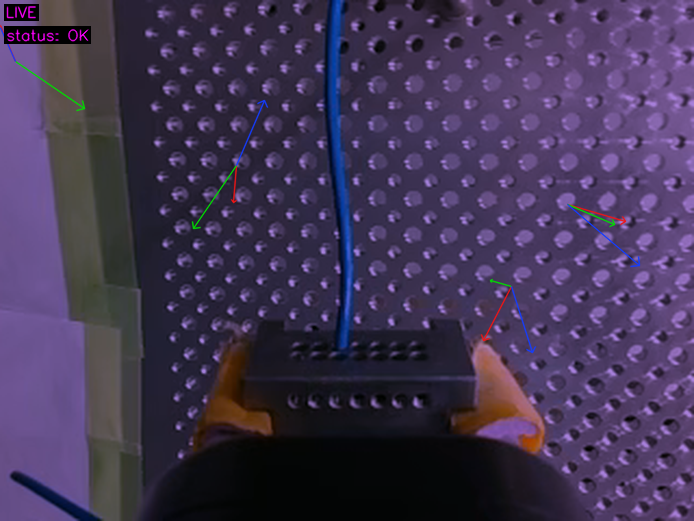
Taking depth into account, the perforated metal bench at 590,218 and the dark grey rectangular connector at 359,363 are 10.3 inches apart.
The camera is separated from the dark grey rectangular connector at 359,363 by 4.6 inches.
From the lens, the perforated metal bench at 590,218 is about 13.5 inches away.
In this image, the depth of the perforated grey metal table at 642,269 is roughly 13.4 inches.
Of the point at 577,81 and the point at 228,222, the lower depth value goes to the point at 577,81.
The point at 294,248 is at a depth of 15.2 inches.
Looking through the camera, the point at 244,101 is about 14.6 inches away.
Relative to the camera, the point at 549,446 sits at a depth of 14.8 inches.
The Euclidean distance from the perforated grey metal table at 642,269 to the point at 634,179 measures 1.9 inches.
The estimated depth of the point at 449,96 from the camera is 13.6 inches.
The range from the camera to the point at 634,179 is 13.2 inches.
